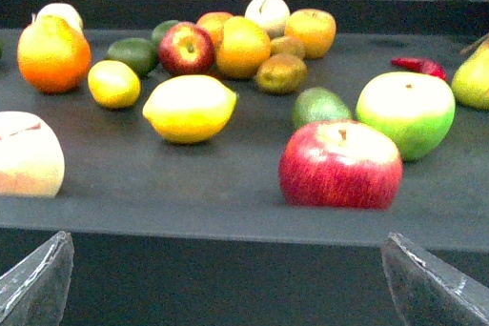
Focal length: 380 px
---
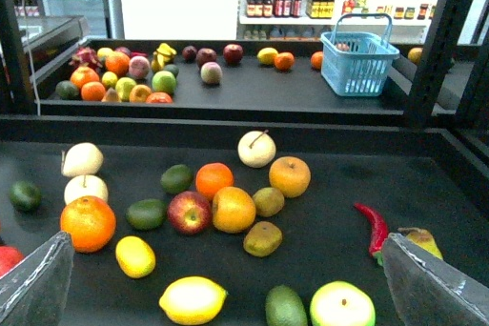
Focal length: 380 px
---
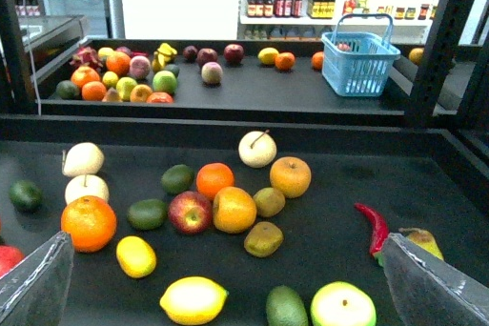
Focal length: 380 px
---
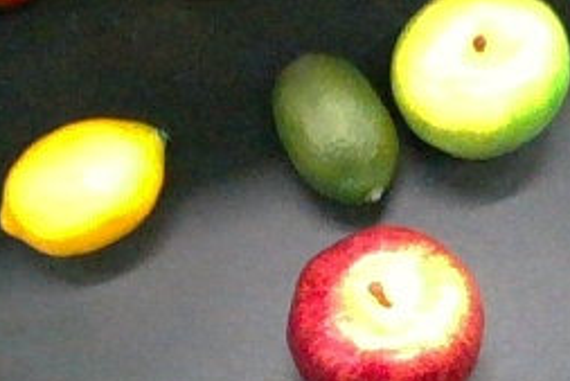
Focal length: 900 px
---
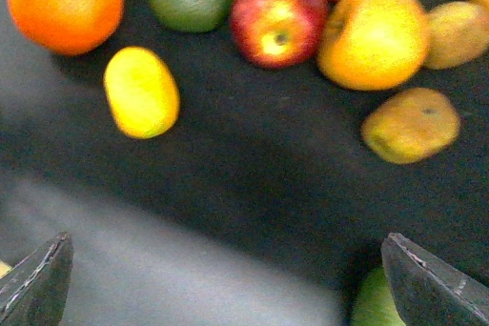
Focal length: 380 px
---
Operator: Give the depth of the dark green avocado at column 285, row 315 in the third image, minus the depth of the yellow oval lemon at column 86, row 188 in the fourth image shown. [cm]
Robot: 7.7
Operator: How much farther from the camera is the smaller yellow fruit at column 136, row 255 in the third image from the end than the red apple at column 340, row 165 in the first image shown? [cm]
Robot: 38.4
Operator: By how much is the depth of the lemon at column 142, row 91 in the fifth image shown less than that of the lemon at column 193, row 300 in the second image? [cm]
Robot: 23.1
